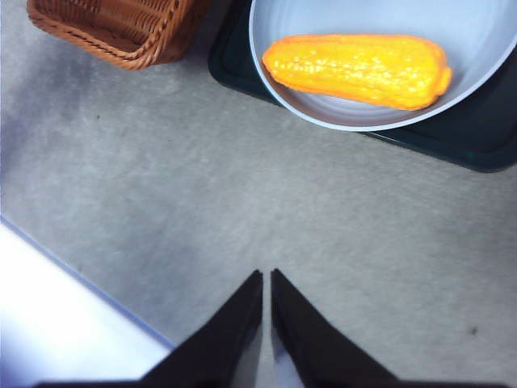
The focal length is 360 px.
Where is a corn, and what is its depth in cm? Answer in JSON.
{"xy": [355, 70], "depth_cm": 25.1}
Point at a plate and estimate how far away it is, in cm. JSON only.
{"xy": [266, 48], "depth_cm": 30.3}
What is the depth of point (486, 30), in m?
0.257
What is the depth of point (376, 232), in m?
0.269
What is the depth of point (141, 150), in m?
0.361
